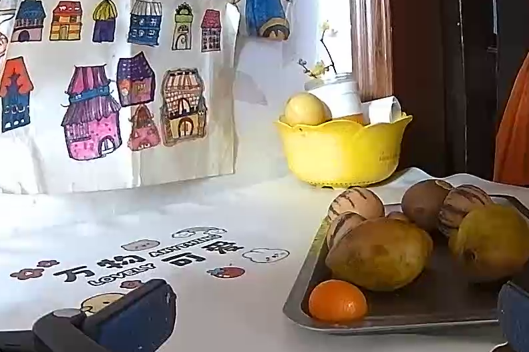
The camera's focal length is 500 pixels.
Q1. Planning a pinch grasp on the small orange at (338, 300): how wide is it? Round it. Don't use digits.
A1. three centimetres

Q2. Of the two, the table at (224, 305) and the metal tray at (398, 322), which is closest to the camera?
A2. the metal tray

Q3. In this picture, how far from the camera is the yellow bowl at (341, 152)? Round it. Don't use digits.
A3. sixty-eight centimetres

